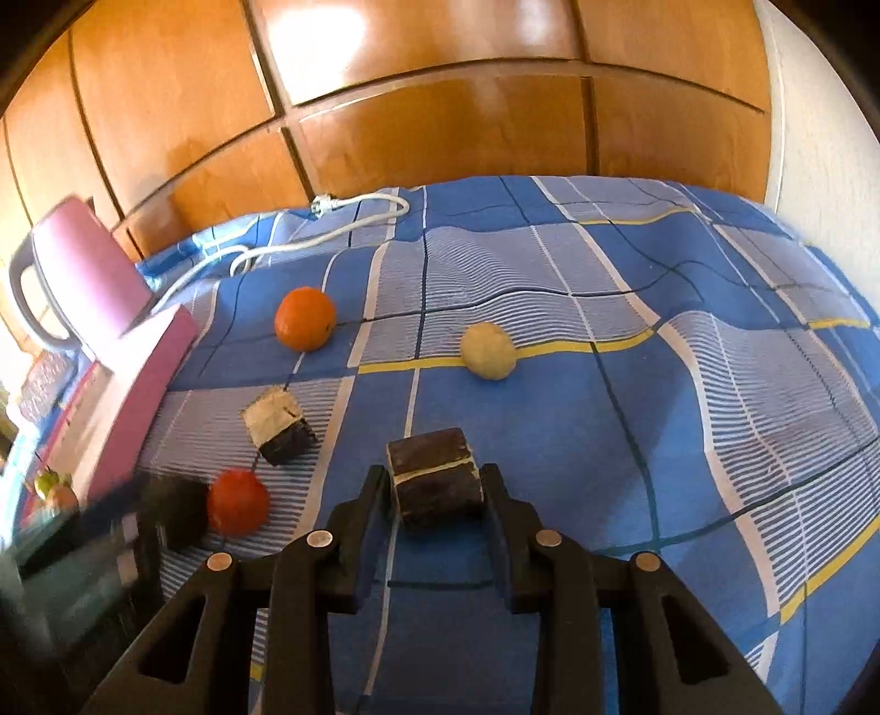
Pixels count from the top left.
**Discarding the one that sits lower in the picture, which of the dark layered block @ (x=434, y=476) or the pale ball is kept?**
the pale ball

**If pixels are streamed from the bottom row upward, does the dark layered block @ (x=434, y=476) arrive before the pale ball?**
yes

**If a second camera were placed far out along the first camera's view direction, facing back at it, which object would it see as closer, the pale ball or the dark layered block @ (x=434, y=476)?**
the pale ball

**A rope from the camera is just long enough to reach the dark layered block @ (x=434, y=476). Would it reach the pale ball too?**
no

